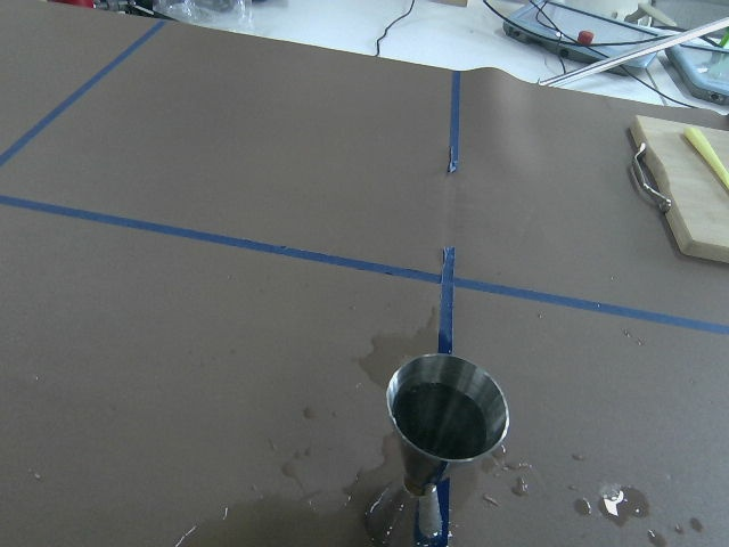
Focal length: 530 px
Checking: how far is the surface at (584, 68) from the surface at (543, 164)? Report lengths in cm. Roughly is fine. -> They're about 50 centimeters apart.
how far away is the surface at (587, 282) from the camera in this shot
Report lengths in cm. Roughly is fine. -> Somewhere near 44 centimeters.
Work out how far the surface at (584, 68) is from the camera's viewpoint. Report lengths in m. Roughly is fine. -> 0.94 meters.
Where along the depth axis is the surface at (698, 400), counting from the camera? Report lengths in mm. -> It's 365 millimeters away.
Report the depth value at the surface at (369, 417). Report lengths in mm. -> Looks like 328 millimeters.
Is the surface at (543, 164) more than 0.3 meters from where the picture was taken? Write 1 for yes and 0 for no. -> 1
